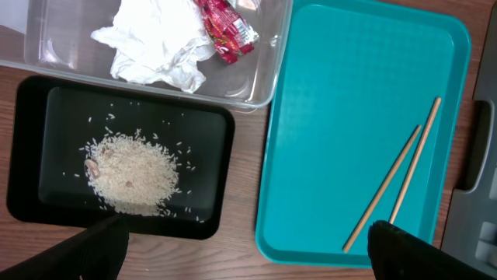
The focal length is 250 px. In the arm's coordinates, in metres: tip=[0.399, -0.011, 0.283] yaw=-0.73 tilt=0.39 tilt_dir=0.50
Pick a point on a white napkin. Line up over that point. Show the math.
White napkin: at (158, 36)
Going straight down, the gripper lands at: (223, 147)
Error right in the picture ~ -0.086 m
Error up in the picture ~ 0.150 m
Picture right, in the arm's axes = (cos(yaw), sin(yaw)) = (cos(-0.73), sin(-0.73)) = (0.745, -0.667)
Picture up, in the arm's axes = (-sin(yaw), cos(yaw)) = (0.667, 0.745)
Move = error right * picture right + error up * picture up = -0.086 * (0.745, -0.667) + 0.150 * (0.667, 0.745) = (0.036, 0.169) m
New position = tip + move = (0.399, -0.011) + (0.036, 0.169) = (0.435, 0.158) m
Length of the move = sqrt(0.036**2 + 0.169**2) = 0.173 m
Lined up to begin with (within 0.02 m)? 0.173 >= 0.02, so no
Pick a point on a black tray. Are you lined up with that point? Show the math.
Black tray: at (52, 197)
Going straight down, the gripper lands at: (223, 147)
Error right in the picture ~ -0.245 m
Error up in the picture ~ -0.072 m
Picture right, in the arm's axes = (cos(yaw), sin(yaw)) = (cos(-0.73), sin(-0.73)) = (0.745, -0.667)
Picture up, in the arm's axes = (-sin(yaw), cos(yaw)) = (0.667, 0.745)
Move = error right * picture right + error up * picture up = -0.245 * (0.745, -0.667) + (-0.072) * (0.667, 0.745) = (-0.231, 0.110) m
New position = tip + move = (0.399, -0.011) + (-0.231, 0.110) = (0.168, 0.099) m
Length of the move = sqrt((-0.231)**2 + 0.110**2) = 0.256 m
Lined up (within 0.02 m)? 0.256 >= 0.02, so no
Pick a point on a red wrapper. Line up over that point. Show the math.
Red wrapper: at (234, 35)
Going straight down, the gripper lands at: (223, 147)
Error right in the picture ~ 0.014 m
Error up in the picture ~ 0.155 m
Picture right, in the arm's axes = (cos(yaw), sin(yaw)) = (cos(-0.73), sin(-0.73)) = (0.745, -0.667)
Picture up, in the arm's axes = (-sin(yaw), cos(yaw)) = (0.667, 0.745)
Move = error right * picture right + error up * picture up = 0.014 * (0.745, -0.667) + 0.155 * (0.667, 0.745) = (0.114, 0.106) m
New position = tip + move = (0.399, -0.011) + (0.114, 0.106) = (0.513, 0.095) m
Length of the move = sqrt(0.114**2 + 0.106**2) = 0.156 m
Lined up to begin with (within 0.02 m)? 0.156 >= 0.02, so no
